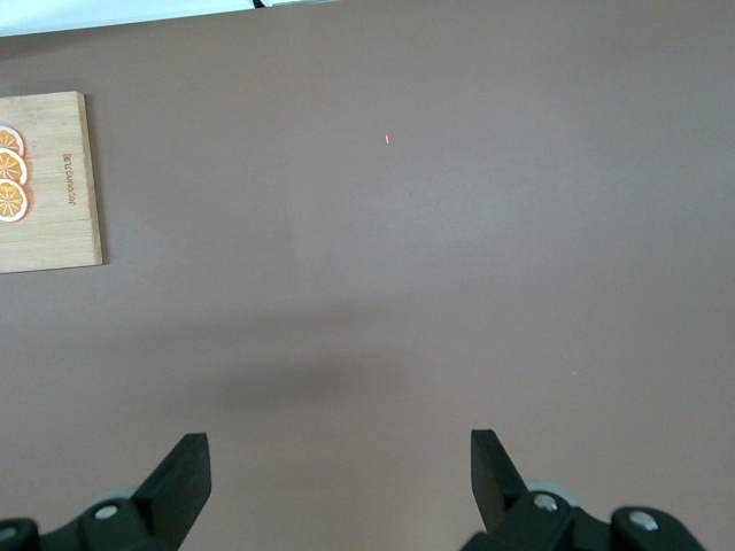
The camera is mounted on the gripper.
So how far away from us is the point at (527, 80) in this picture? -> I'd say 59.3 cm.
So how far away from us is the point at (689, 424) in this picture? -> I'd say 61.3 cm.
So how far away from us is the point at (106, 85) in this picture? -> I'd say 61.1 cm.
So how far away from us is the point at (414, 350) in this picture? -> I'd say 61.9 cm.
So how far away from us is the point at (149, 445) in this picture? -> I'd say 63.9 cm.
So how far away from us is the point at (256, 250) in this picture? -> I'd say 61.8 cm.
